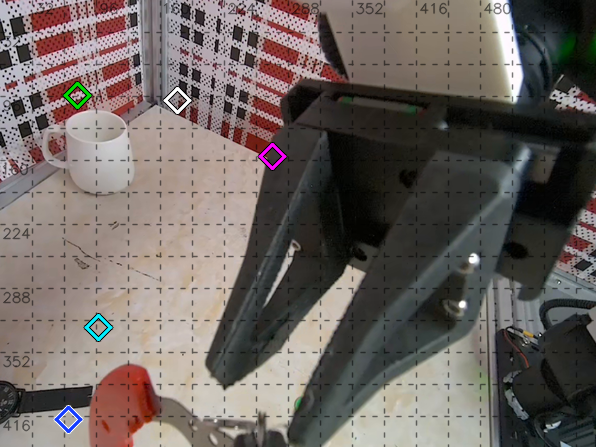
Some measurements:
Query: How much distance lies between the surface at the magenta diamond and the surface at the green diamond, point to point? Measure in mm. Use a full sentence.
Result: The Euclidean distance from the surface at the magenta diamond to the surface at the green diamond measures 639 mm.
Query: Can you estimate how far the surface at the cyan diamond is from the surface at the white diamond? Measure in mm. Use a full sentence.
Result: The distance from the surface at the white diamond to the surface at the cyan diamond is 549 mm.
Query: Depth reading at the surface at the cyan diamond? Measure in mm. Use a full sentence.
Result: The range from the camera to the surface at the cyan diamond is 389 mm.
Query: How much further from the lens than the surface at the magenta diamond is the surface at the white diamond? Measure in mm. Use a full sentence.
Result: How much farther the surface at the white diamond is than the surface at the magenta diamond from the camera: 667 mm.
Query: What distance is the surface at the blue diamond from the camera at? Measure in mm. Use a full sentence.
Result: The distance from the camera to the surface at the blue diamond is 318 mm.
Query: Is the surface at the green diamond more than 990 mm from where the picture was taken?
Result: No.
